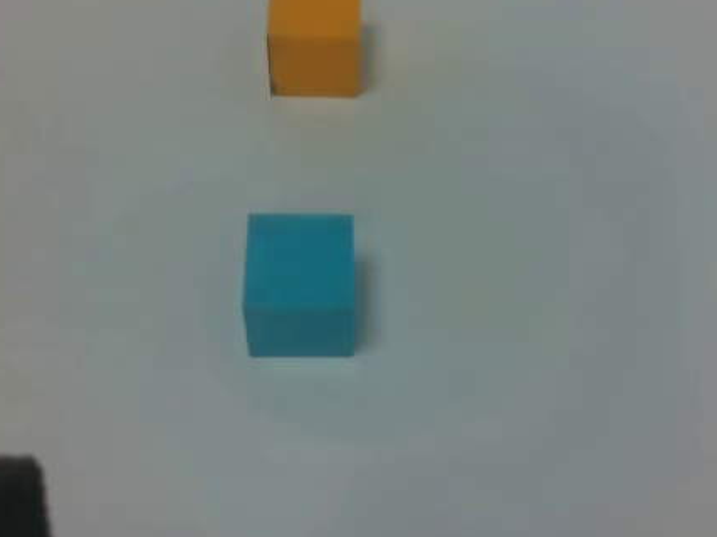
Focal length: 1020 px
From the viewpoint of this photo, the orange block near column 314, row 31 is 450 millimetres away.
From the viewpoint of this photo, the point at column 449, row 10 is 522 millimetres away.
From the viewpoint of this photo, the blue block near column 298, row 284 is 375 millimetres away.
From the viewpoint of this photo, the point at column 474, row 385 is 403 millimetres away.
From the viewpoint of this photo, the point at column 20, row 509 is 109 millimetres away.
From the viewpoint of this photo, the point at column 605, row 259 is 439 millimetres away.
